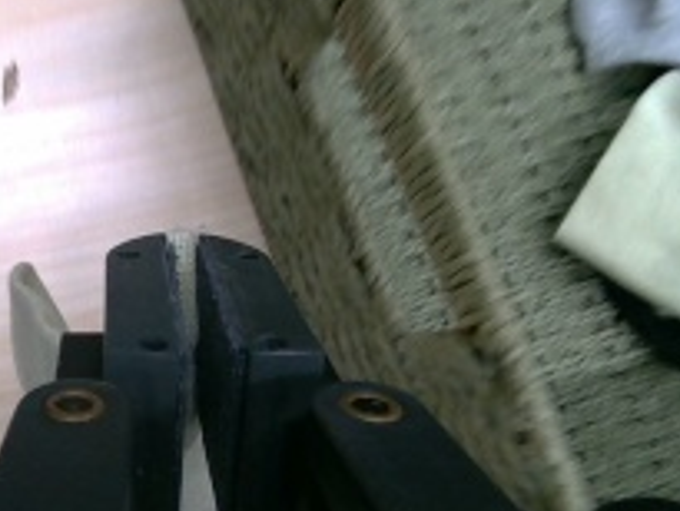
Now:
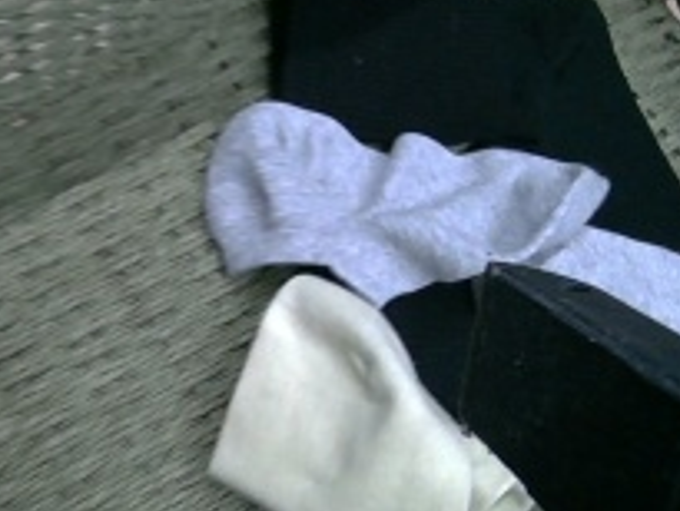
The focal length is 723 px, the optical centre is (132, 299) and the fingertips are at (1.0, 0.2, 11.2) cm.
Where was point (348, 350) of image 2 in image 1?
out of view
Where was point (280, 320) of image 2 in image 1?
[653, 106]
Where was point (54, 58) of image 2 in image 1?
out of view
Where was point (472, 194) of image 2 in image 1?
out of view
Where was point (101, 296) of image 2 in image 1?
[463, 68]
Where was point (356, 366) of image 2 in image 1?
out of view
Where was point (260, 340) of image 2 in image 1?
[631, 122]
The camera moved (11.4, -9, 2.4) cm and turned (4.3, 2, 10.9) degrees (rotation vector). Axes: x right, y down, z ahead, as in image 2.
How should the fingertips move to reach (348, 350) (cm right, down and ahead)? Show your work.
Same point in image 1: out of view, so can't triangulate
Depth by eye: about 23.2 cm
Right of the camera = (x - centre x) * depth / focal length = (348 - 132) * 23.2 / 723 = 6.9 cm
Down from the camera = (y - centre y) * depth / focal length = (350 - 299) * 23.2 / 723 = 1.6 cm
From the fingertips = (right, down, depth) - fingertips = (6.9, 1.6, 23.2) - (1.0, 0.2, 11.2) = (5.9, 1.4, 12.0) cm
If I closed now, would that point be between the fingertips? no
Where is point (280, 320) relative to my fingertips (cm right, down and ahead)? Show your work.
Same point in image 1: (653, 106)
Lens distortion: small
Without the rotation = (653, 106) rotated by (-4.3, -2, -10.9) degrees = (567, 79)
Shift in x = 567 - 280 = 287 px
Pixels from centre = 567 - 132 = 435 px
Depth = (focal length * move right - pixels from centre * move ahead) / shift = (723 * 11.4 - 435 * 2.4) / 287 = (8242.2 - 1044) / 287 = 7198.2 / 287 = 25.1 cm
Right of the camera = (x - centre x) * depth / focal length = (280 - 132) * 25.1 / 723 = 5.1 cm
Down from the camera = (y - centre y) * depth / focal length = (320 - 299) * 25.1 / 723 = 0.7 cm
From the fingertips = (right, down, depth) - fingertips = (5.1, 0.7, 25.1) - (1.0, 0.2, 11.2) = (4.1, 0.5, 13.9) cm
If I closed now, would that point be between the fingertips? no
